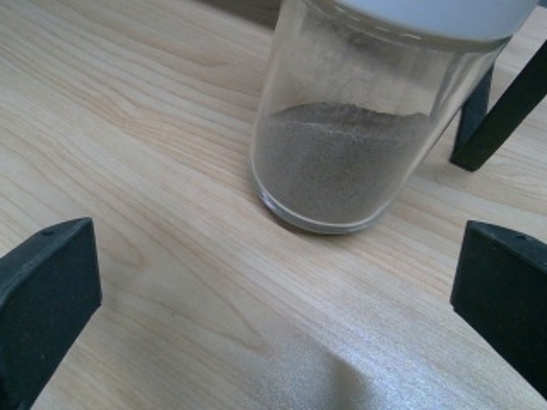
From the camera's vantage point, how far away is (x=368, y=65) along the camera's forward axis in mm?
108

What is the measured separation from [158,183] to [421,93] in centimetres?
11.6

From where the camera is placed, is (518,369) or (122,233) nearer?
(518,369)

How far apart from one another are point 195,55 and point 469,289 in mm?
218

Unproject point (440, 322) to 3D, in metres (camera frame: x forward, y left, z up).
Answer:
(0.155, -0.067, -0.047)

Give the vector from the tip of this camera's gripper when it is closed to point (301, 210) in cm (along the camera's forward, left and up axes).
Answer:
(4.4, -1.2, 0.4)

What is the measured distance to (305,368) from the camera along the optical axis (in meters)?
0.133

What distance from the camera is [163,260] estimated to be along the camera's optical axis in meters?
0.148

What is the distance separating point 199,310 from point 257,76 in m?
0.164

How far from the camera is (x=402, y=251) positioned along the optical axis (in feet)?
0.569

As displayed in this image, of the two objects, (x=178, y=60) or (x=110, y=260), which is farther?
(x=178, y=60)

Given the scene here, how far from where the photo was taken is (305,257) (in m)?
0.162

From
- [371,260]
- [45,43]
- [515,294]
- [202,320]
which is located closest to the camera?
[515,294]

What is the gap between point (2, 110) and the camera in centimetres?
18.1

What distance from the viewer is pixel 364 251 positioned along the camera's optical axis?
6.67 inches

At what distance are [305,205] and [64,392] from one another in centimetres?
10.7

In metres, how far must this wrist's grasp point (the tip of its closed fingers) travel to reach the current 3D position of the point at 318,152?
0.037

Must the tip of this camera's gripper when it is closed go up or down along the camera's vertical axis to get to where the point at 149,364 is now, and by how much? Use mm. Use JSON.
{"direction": "down", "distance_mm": 48}

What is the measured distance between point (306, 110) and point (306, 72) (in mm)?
13

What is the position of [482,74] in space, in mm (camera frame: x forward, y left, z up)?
(119, -64, 40)

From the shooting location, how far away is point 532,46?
0.354 meters

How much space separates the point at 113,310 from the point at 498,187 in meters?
0.206

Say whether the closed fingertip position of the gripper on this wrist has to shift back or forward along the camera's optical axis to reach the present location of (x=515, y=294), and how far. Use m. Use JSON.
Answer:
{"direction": "back", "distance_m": 0.033}

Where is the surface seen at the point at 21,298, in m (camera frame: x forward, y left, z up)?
(0.059, 0.042, -0.016)

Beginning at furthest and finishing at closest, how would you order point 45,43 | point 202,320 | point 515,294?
point 45,43 → point 202,320 → point 515,294

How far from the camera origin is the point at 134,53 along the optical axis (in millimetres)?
233
